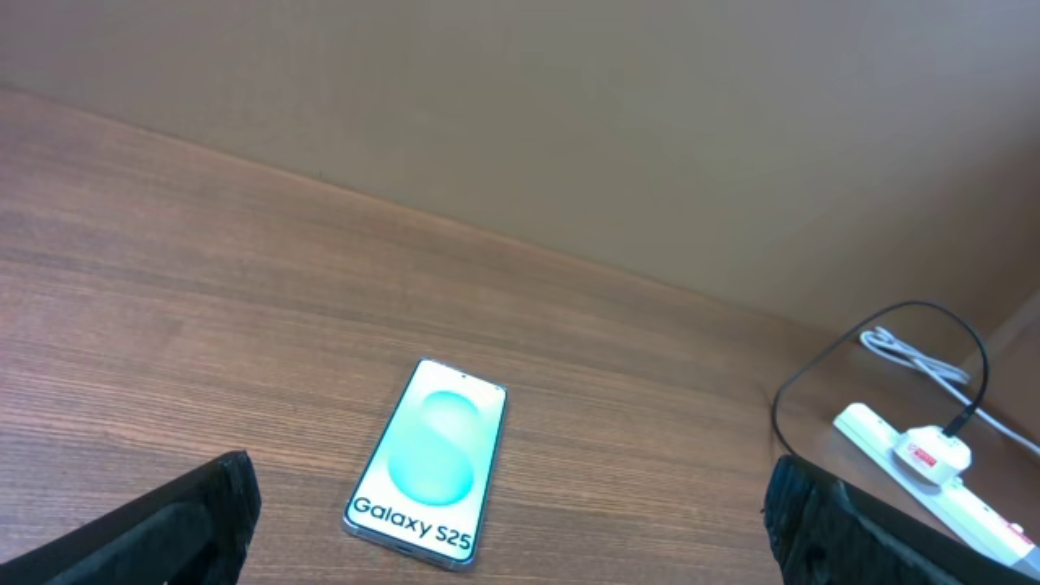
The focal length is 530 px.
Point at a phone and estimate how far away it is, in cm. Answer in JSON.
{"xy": [416, 501], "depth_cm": 28.2}
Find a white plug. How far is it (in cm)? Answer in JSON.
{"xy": [936, 454], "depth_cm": 48.0}
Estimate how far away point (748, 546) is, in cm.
36.2
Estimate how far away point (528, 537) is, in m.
0.301
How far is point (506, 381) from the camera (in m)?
0.412
